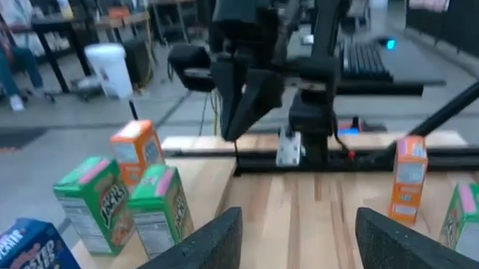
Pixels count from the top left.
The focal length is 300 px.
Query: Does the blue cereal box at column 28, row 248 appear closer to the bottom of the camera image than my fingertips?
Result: Yes
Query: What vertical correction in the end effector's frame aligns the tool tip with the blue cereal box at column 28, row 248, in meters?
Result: Down by 0.11 meters
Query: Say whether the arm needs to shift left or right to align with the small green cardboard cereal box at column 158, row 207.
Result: Left
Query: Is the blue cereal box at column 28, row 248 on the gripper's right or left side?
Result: Left
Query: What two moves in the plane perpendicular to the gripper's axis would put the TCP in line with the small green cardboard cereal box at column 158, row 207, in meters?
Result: Left by 0.14 meters, down by 0.10 meters
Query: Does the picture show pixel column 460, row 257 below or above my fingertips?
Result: Below
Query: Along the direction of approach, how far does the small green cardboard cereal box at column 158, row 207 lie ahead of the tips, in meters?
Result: 0.19 meters
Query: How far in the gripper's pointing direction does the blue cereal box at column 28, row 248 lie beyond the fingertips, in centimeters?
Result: 14 centimeters
